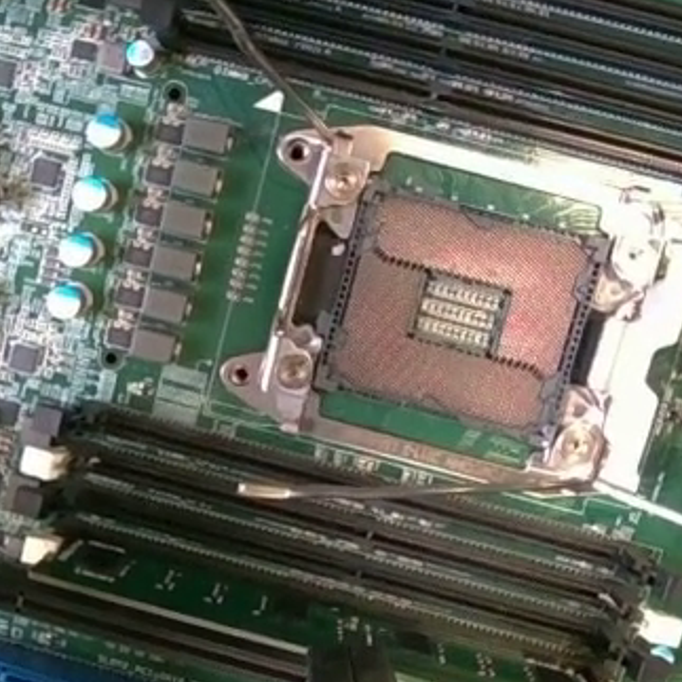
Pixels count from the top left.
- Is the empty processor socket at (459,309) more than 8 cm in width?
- no
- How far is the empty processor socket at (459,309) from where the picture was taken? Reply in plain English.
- It's 20.2 cm away.
